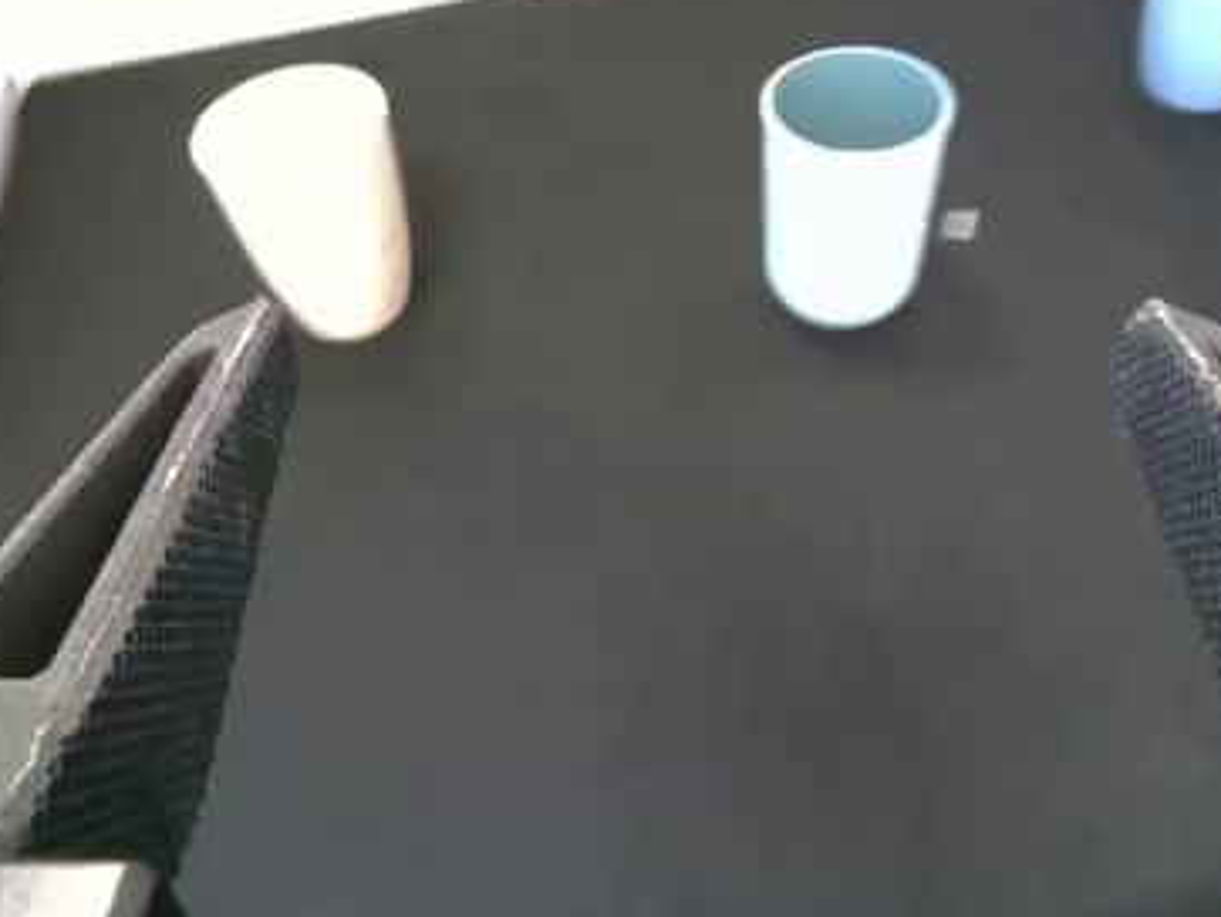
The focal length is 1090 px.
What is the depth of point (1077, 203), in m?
0.51
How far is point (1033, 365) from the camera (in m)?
0.45
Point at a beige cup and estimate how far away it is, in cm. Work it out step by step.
Pixel: (291, 143)
Edge pixels: (279, 72), (325, 338)
Size in the image = sqrt((325 - 279)^2 + (338 - 72)^2) = 270 px
Physical size: about 11.7 cm
Depth = focal length * physical size / size in the image = 1090 * 11.7 / 270 = 47.2 cm
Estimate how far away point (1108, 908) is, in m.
0.32
